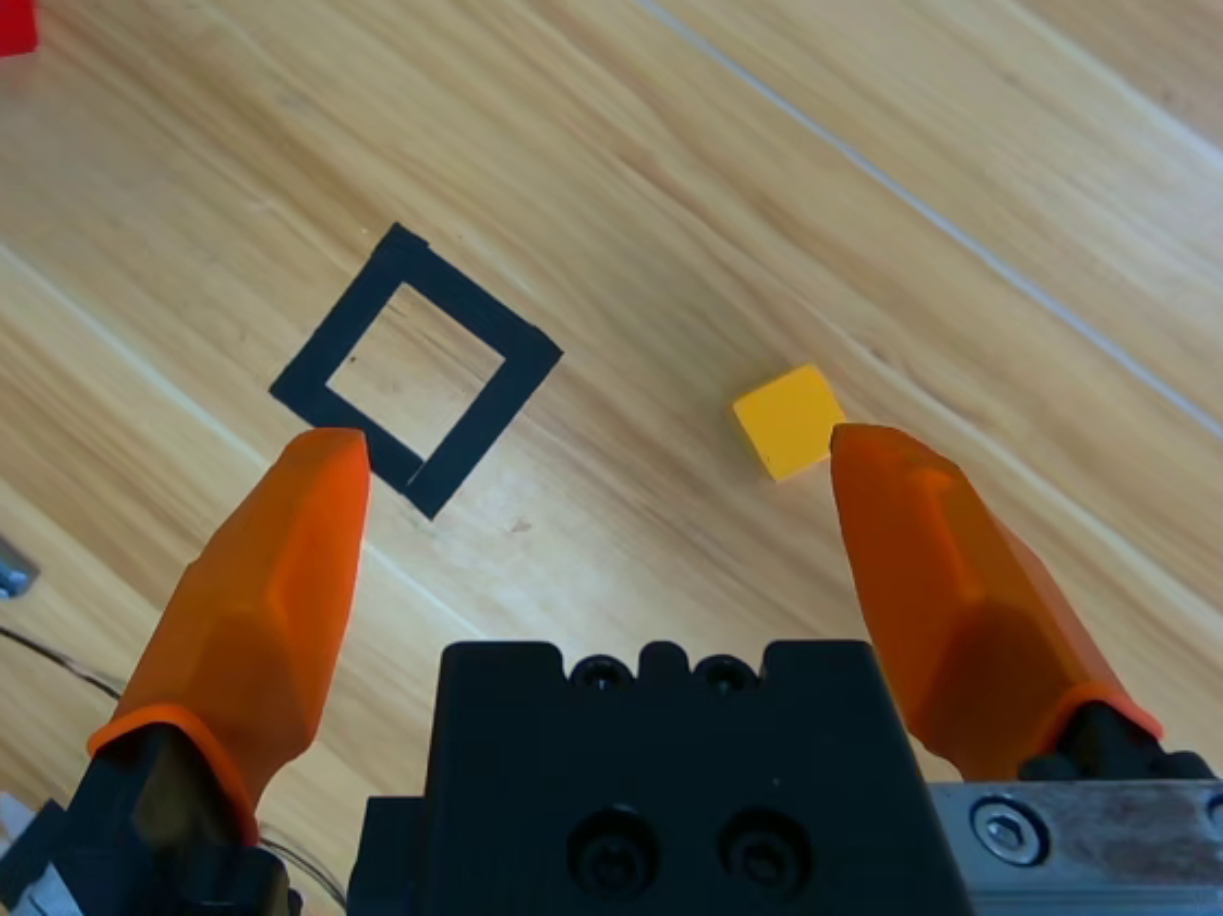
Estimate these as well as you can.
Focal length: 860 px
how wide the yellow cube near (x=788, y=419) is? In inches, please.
I'd say 1.6 inches.

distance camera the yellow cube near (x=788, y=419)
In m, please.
0.358 meters.

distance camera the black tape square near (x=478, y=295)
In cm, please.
About 40.8 centimeters.

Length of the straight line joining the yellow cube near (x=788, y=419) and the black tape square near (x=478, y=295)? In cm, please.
Around 15.5 centimeters.

